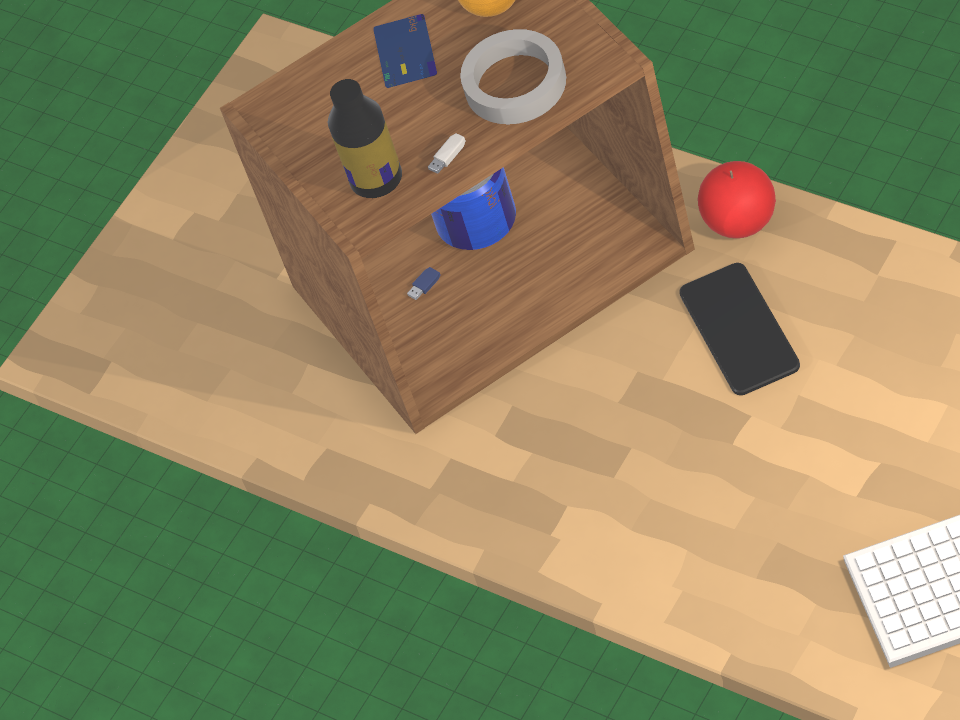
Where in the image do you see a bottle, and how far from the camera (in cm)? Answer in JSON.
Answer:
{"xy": [363, 141], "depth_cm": 291.9}

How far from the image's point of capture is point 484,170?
2.981 meters

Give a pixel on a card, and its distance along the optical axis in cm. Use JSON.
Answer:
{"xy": [405, 51], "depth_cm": 309.0}

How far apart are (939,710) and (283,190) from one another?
823mm

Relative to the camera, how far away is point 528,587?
3.061 metres

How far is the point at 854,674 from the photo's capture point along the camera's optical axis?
2.933 meters

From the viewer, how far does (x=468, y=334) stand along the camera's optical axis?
3.244m

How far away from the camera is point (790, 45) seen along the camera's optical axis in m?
4.568

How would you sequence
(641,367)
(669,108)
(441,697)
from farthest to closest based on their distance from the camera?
(669,108) > (441,697) > (641,367)

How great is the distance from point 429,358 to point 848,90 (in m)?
1.450

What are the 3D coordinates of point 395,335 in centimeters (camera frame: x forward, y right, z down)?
(326.2, -9.0, -2.6)

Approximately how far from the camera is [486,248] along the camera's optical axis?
10.848ft

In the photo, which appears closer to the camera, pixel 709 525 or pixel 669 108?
pixel 709 525

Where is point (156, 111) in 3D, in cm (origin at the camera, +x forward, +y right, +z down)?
(474.1, -50.3, -38.7)

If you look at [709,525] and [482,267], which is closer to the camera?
[709,525]

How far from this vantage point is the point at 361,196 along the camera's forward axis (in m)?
2.992

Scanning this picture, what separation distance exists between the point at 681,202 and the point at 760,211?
3.39 inches

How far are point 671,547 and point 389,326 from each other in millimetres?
424

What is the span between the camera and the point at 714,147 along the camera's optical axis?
448.4cm
